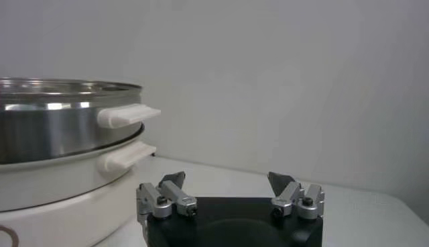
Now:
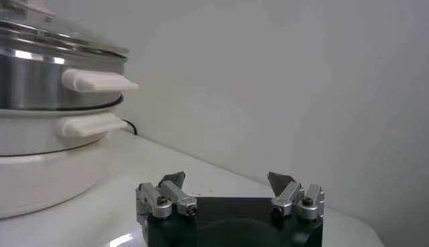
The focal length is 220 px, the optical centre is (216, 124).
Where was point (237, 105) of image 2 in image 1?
[246, 109]
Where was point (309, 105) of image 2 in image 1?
[315, 95]
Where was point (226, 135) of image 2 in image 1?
[241, 139]
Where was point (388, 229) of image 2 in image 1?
[415, 197]
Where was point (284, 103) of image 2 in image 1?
[291, 97]
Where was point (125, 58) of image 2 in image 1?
[140, 88]
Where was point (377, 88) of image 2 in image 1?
[375, 67]
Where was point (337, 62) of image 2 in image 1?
[333, 50]
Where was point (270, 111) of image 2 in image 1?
[279, 108]
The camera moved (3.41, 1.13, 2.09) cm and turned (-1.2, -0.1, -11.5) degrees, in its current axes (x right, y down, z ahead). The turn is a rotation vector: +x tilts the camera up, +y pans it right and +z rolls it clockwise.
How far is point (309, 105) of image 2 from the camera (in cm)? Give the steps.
Same point in image 1: (315, 95)
Lens distortion: small
Corrected for the turn = (315, 95) rotated by (1.2, 0.1, 11.5) degrees = (320, 111)
Shift in x = 320 − 309 = 11 px
Pixels from centre = 320 − 216 = 104 px
Depth = (focal length × move right − pixels from centre × move ahead) / shift = (220 × 3.41 − 104 × 2.09) / 11 = (750.2 − 217.36) / 11 = 532.84 / 11 = 48.4 cm
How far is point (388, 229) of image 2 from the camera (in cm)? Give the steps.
Same point in image 1: (415, 197)
Lens distortion: small
Corrected for the turn = (415, 197) rotated by (1.2, 0.1, 11.5) degrees = (396, 230)
Shift in x = 396 − 388 = 8 px, too small to triangulate
Depth ≈ 47.7 cm
